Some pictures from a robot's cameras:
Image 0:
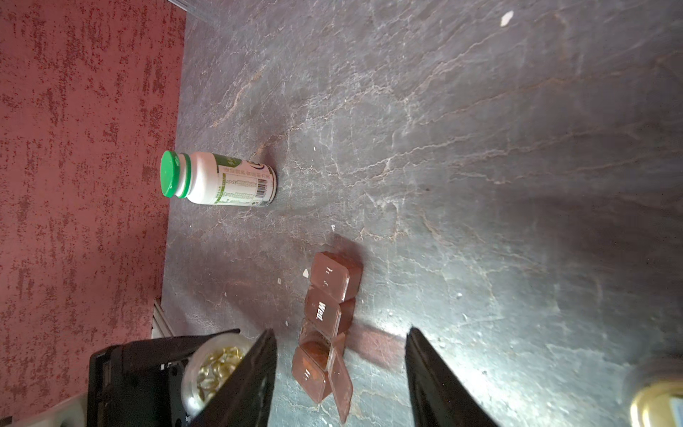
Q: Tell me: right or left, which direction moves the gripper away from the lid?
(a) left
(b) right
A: b
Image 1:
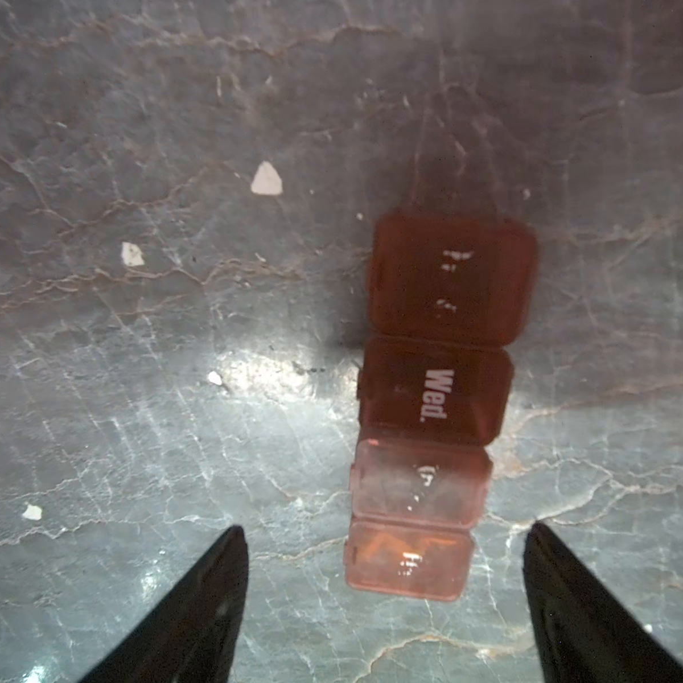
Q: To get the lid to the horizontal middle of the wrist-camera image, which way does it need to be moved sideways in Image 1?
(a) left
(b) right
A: a
